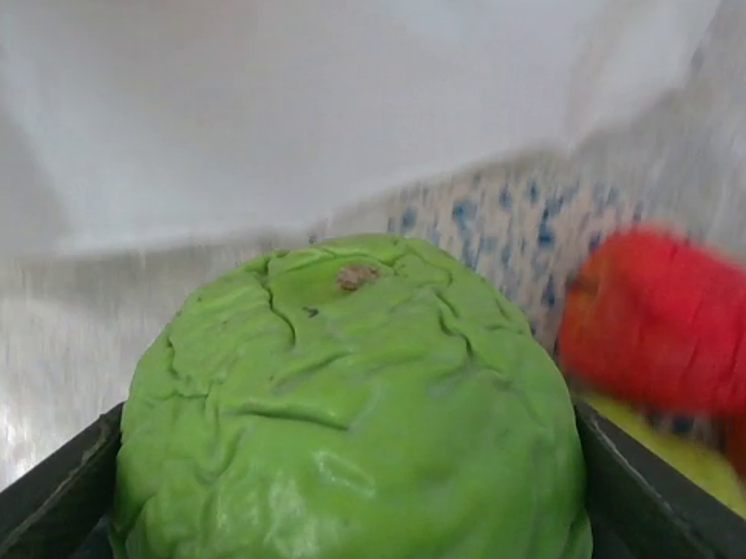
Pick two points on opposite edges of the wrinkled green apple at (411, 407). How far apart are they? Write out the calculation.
True size ≈ 6.2 cm
Endpoints: (124, 407), (572, 407)
Size in pixels = 572 - 124 = 448 px
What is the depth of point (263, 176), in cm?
24.1
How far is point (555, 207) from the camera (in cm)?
23.3
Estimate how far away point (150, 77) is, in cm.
25.0
